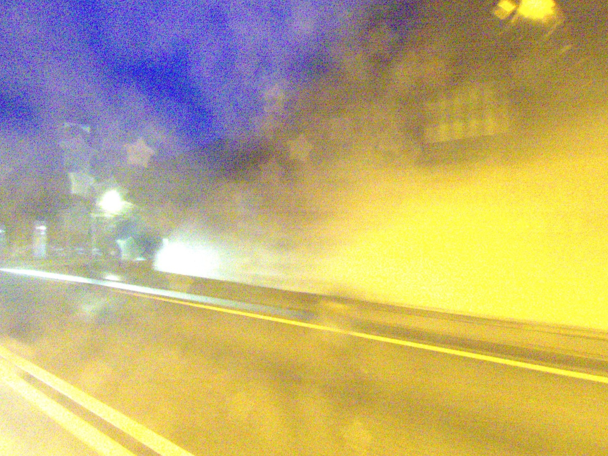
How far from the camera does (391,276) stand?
7.19m

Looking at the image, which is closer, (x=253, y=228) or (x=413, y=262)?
(x=413, y=262)

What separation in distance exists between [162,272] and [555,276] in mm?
10413

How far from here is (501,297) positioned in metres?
5.99

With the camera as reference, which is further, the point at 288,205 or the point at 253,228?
the point at 253,228

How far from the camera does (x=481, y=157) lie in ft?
20.7

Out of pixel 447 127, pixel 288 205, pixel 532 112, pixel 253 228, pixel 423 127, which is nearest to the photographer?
pixel 532 112

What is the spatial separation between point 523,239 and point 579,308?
1.09m

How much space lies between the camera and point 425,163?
6934 mm

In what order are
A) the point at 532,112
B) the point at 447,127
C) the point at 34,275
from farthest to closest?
1. the point at 34,275
2. the point at 447,127
3. the point at 532,112

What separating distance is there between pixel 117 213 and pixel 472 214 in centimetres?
4416

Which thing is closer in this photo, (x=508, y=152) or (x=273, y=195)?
(x=508, y=152)

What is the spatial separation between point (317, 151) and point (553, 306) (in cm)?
484

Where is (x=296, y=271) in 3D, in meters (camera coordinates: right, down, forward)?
(-0.18, 0.92, 8.69)

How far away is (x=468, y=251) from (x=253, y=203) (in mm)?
5211

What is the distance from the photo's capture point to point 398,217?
724cm

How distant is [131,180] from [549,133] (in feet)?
168

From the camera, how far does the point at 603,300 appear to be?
5.31 metres

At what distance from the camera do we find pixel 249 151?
9.78 meters

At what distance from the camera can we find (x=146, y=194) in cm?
4853

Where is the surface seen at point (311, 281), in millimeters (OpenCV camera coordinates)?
(141, 1090, 8392)

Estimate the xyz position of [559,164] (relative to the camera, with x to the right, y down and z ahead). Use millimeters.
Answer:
(3464, -846, 5736)

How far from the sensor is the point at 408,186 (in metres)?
7.12
